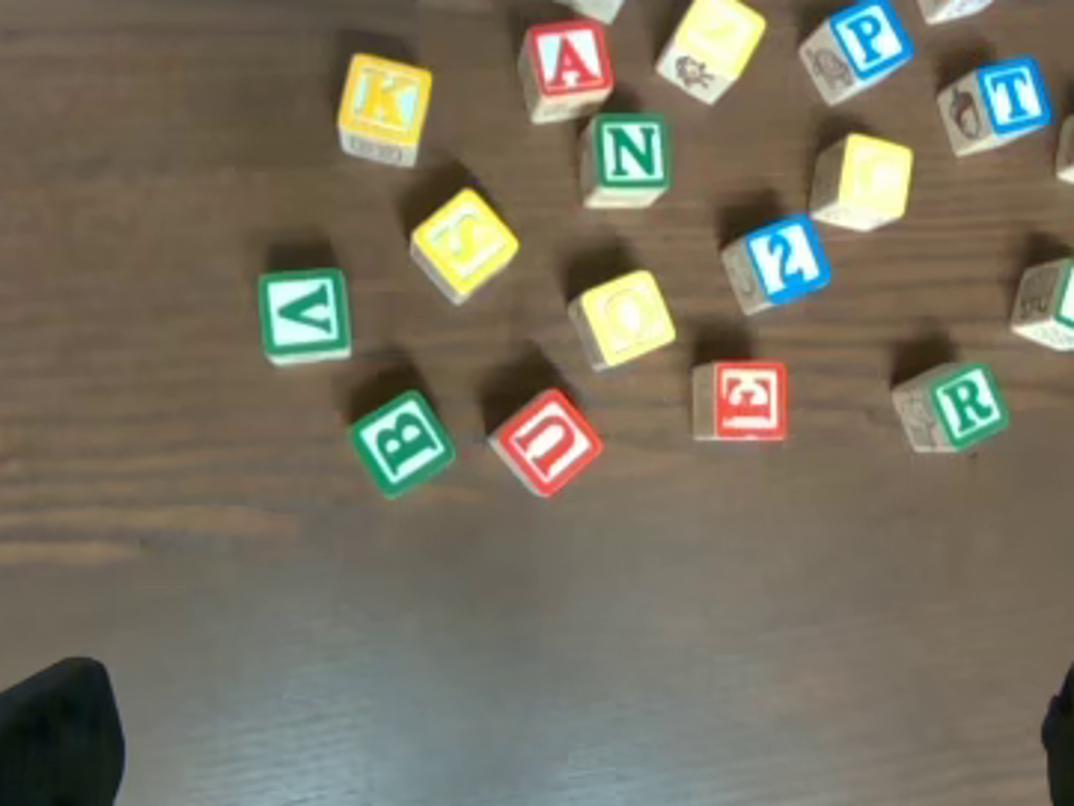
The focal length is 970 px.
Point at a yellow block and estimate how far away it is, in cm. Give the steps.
Position in the image: (385, 87)
Edge pixels: (347, 91), (428, 111)
Size in the image = √((428 − 347)² + (111 − 91)²) = 83 px
Physical size ≈ 3.0 cm
Depth = focal length × physical size / size in the image = 970 × 3.0 / 83 = 35.1 cm
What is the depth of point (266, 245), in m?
0.38
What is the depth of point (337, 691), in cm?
36.9
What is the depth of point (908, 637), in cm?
41.6
